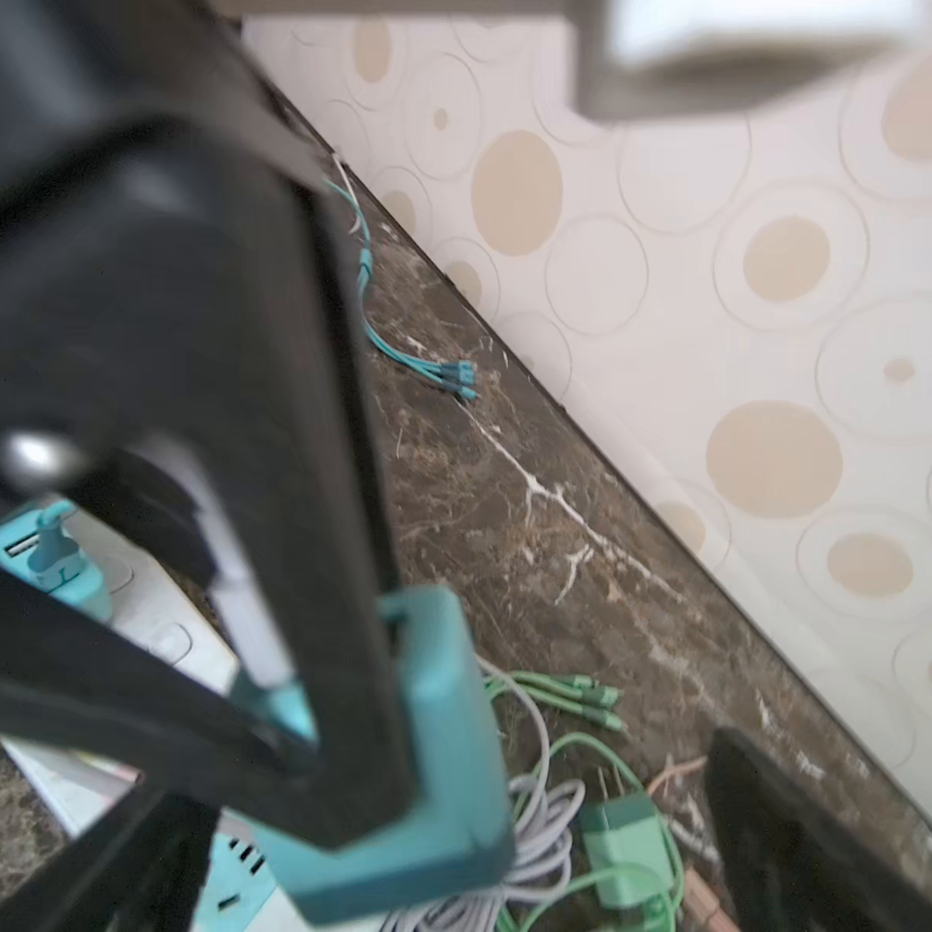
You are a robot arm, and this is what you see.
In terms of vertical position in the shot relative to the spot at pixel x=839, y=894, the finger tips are further up.
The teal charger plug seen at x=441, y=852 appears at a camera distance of 8cm.
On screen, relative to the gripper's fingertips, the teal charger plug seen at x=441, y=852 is lower.
